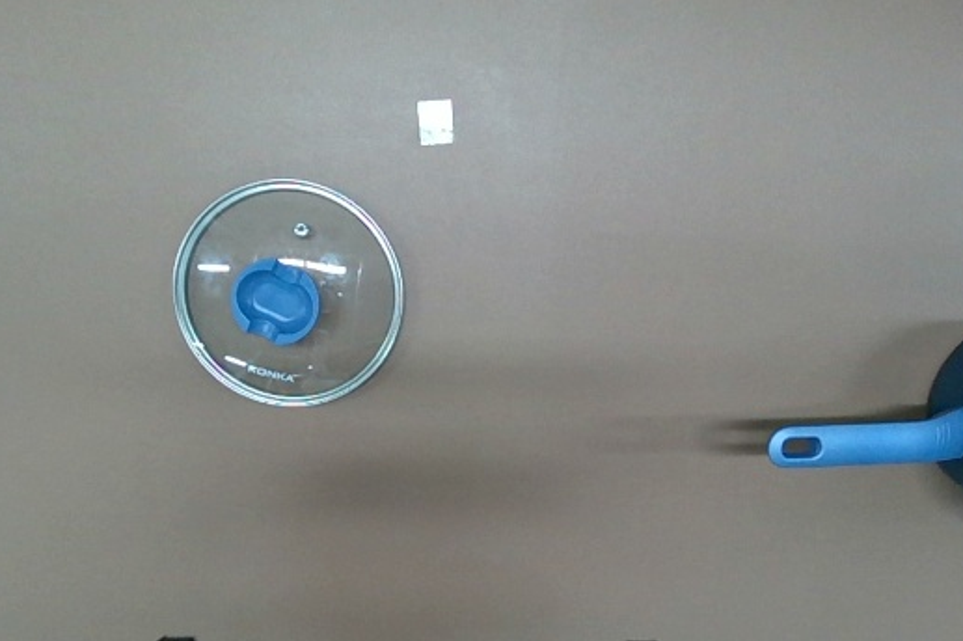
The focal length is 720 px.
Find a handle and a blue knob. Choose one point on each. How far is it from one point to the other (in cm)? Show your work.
Handle: pixel (935, 438), depth ≈ 51.2 cm
Blue knob: pixel (274, 297), depth ≈ 50.1 cm
Difference in the image plane ≈ 48.0 cm
Depth difference = 51.2 − 50.1 = 1.1 cm
Total distance = √(difference in the image plane² + depth difference²) = √(48.0² + 1.1²) = 48.0 cm
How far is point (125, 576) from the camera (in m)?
0.59
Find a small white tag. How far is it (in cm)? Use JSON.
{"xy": [436, 112], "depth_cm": 52.1}
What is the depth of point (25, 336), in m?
0.55
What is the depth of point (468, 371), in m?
0.56
